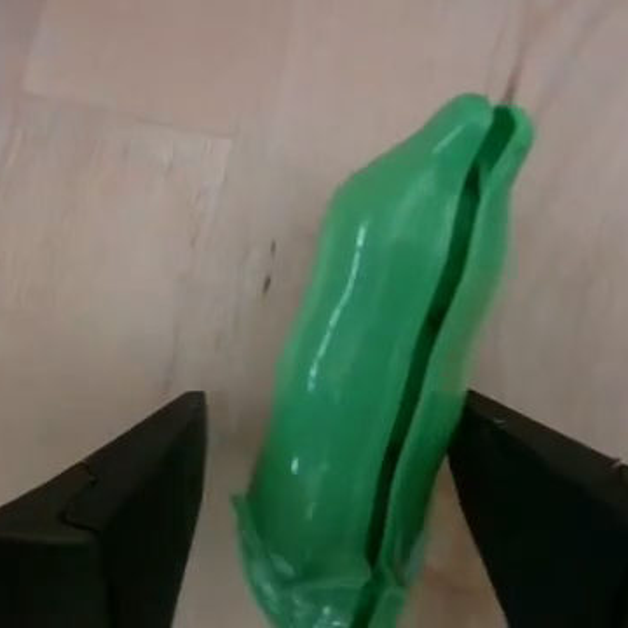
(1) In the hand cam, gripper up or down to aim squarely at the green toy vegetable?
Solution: up
